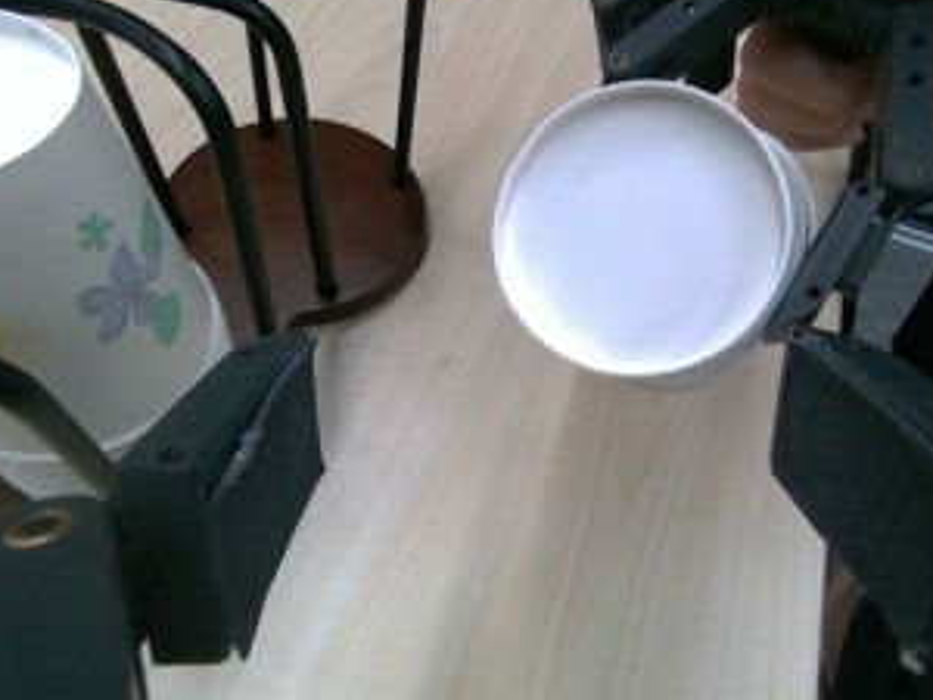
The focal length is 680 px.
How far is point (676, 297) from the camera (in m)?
0.123
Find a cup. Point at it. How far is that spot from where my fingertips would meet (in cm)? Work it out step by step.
Where the fingertips would meet: pixel (540, 372), depth ≈ 11.4 cm
Cup: pixel (654, 210), depth ≈ 12.4 cm
Forward = object depth − fingertip depth = 12.4 − 11.4 = 1.0 cm
Right of the fingertips ≈ 2.2 cm
Down from the fingertips ≈ -2.9 cm
Total distance = √(forward² + right² + down²) = √(1.0² + 2.2² + (-2.9)²) = 3.8 cm
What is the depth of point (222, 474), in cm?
7.1
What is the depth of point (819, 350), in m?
0.090
